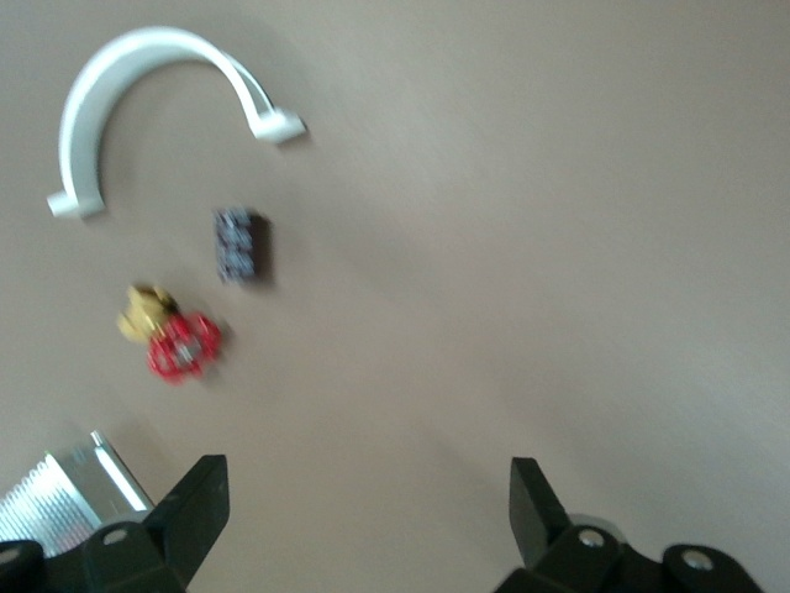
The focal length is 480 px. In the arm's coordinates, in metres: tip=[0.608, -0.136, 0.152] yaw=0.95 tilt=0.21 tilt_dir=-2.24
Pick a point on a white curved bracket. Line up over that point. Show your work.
White curved bracket: pixel (138, 52)
Where the gripper would land: (434, 376)
Offset right in the image: about -0.199 m
Offset up in the image: about 0.223 m
Image right, in the arm's axes = (cos(yaw), sin(yaw)) = (cos(0.95), sin(0.95)) = (0.582, 0.813)
Image up, in the arm's axes = (-sin(yaw), cos(yaw)) = (-0.813, 0.582)
Move = offset right * image right + offset up * image up = -0.199 * (0.582, 0.813) + 0.223 * (-0.813, 0.582) = (-0.297, -0.032) m
Goal = tip + move = (0.608, -0.136) + (-0.297, -0.032) = (0.311, -0.168) m
Length of the move = sqrt((-0.297)^2 + (-0.032)^2) = 0.299 m
Already lined up (within 0.02 m)? 0.299 >= 0.02, so no
